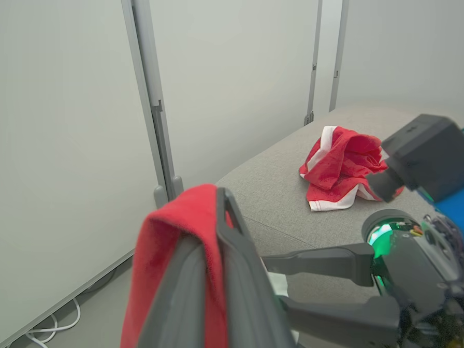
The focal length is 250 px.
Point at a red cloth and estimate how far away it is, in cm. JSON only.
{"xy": [343, 158], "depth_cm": 46.4}
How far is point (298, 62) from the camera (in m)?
1.258
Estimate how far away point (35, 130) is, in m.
0.516
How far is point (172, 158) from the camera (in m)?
0.833
